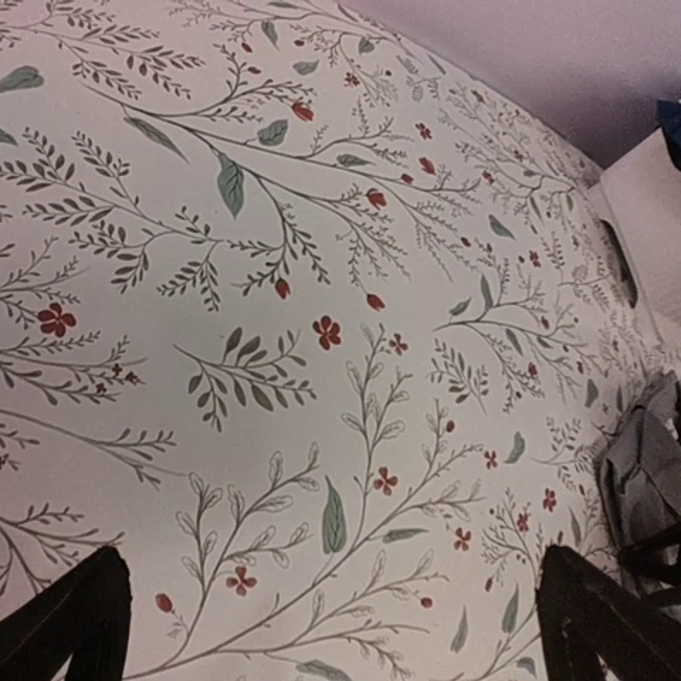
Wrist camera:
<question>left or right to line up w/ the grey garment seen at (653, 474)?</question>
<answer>right</answer>
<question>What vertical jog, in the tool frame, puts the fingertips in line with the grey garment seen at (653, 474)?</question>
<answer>down 19.5 cm</answer>
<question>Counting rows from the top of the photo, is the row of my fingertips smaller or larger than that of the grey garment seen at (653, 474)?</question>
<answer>larger</answer>
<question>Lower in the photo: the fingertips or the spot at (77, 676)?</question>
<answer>the spot at (77, 676)</answer>
